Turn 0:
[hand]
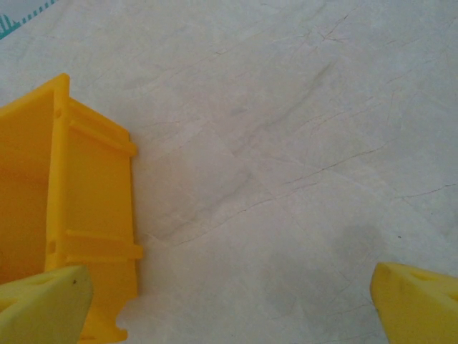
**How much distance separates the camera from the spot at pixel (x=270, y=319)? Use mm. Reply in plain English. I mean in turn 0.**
Roughly 177mm from the viewpoint.

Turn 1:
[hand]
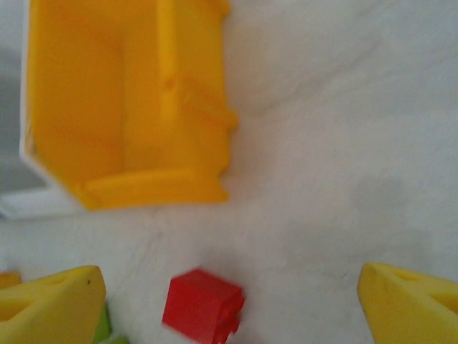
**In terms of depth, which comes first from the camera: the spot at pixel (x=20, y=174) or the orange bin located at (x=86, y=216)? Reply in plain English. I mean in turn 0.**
That's the orange bin located at (x=86, y=216).

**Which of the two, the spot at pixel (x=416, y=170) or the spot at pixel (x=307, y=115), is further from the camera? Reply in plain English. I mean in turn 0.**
The spot at pixel (x=307, y=115), I'd say.

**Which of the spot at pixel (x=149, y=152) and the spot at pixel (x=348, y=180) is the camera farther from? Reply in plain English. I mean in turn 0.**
the spot at pixel (x=149, y=152)

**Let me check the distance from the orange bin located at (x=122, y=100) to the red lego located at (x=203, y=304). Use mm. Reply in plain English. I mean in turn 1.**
Around 182mm.

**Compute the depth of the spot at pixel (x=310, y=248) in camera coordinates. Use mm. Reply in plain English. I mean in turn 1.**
I'd say 174mm.

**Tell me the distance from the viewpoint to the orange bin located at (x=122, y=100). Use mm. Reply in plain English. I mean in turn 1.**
Somewhere near 249mm.

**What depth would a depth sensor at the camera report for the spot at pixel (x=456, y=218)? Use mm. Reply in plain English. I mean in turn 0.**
151mm from the camera.

